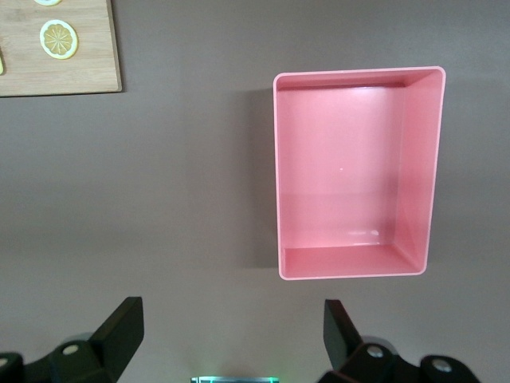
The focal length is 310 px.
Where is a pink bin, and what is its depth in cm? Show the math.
Location: (356, 132)
Endpoints: (276, 176), (435, 170)
Apparent size = sqrt((435 - 276)^2 + (176 - 170)^2) = 159 px
True size: about 25.5 cm
Depth = focal length * true size / apparent size = 310 * 25.5 / 159 = 49.7 cm
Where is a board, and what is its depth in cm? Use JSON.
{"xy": [33, 73], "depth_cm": 51.3}
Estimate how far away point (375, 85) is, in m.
0.523
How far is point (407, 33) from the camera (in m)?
0.503
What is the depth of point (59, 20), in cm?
49.1
